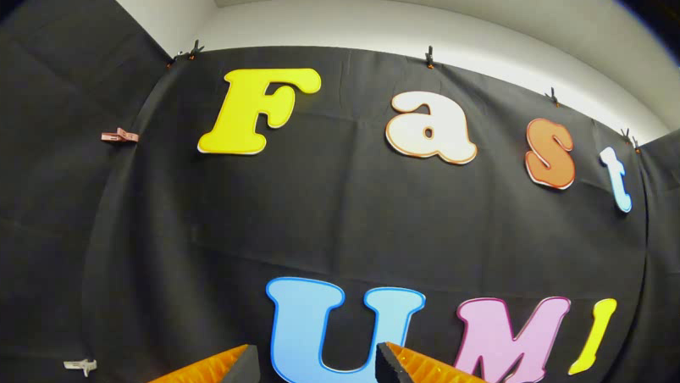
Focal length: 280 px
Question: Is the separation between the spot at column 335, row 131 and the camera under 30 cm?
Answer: No.

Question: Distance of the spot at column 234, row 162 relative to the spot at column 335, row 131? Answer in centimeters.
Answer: 26 cm.

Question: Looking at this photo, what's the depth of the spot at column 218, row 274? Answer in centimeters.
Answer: 50 cm.

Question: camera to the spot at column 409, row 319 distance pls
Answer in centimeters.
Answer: 48 cm.

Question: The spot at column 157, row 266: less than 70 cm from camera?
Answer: Yes.

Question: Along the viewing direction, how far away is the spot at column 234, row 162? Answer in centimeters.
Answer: 61 cm.

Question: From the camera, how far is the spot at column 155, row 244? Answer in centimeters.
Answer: 52 cm.

